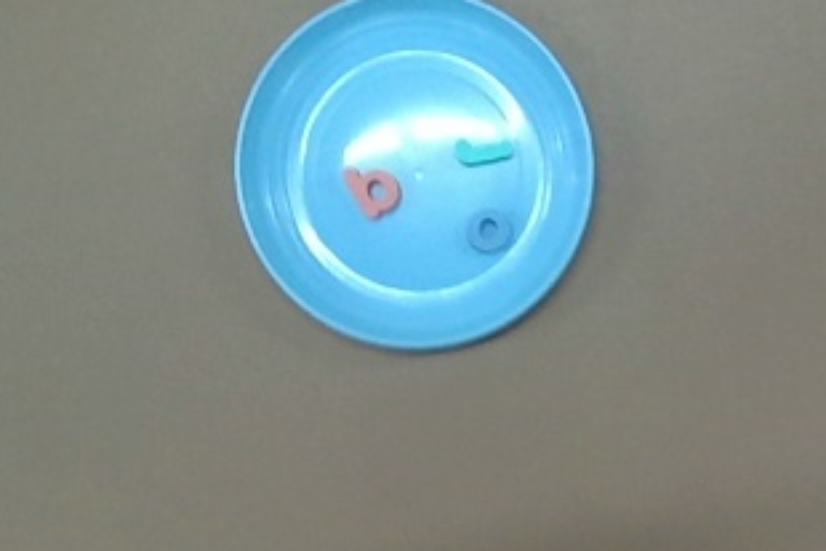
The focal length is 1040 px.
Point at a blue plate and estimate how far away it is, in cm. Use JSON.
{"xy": [416, 137], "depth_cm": 58.6}
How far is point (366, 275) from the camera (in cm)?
58.7
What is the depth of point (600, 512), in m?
0.608
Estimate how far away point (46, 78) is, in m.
0.583
